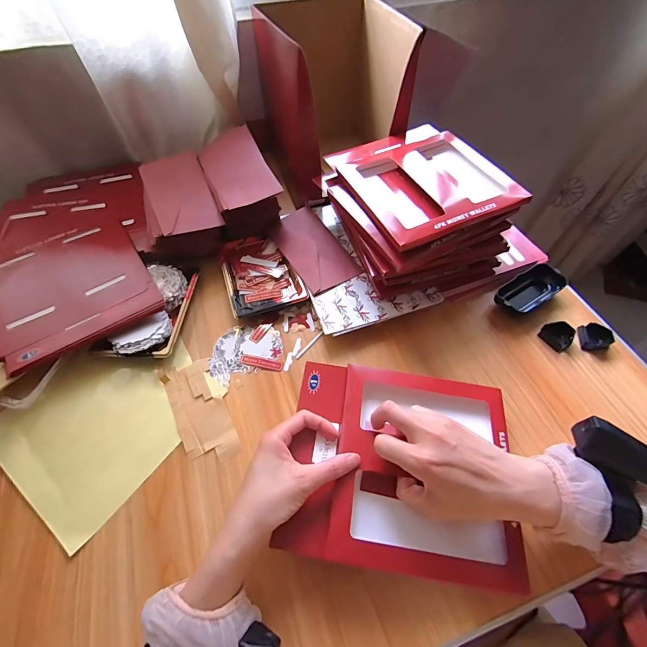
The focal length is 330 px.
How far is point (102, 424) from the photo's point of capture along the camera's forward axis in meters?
0.422

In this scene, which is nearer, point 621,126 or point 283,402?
point 283,402

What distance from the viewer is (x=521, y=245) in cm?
54.3

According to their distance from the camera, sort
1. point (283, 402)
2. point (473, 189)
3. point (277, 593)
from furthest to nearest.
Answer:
point (473, 189) → point (283, 402) → point (277, 593)

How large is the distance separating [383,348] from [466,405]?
13.2cm

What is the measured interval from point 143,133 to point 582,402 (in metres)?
0.841

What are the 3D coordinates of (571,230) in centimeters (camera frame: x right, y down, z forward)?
(95.4, -36.0, 127.9)

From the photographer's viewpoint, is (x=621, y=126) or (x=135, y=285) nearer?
(x=135, y=285)

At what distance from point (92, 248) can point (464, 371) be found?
59.1cm

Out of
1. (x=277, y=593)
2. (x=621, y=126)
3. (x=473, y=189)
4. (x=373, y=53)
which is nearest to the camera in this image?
(x=277, y=593)

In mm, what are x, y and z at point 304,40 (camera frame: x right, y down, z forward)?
(-37, -550, 647)

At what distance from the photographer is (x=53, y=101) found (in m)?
0.574

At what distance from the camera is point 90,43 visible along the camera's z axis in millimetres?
494

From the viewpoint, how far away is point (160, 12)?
0.502 m

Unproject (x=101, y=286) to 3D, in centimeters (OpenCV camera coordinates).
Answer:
(-32.4, -5.3, 48.4)

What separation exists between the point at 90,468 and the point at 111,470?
0.026 metres

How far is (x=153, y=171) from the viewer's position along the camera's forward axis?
55.4cm

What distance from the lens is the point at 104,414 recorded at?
1.411ft

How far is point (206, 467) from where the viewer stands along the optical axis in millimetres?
385

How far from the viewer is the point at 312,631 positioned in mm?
305

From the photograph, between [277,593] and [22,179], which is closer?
[277,593]

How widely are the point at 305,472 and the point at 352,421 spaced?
0.075 meters

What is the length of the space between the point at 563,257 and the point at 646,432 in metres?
1.246
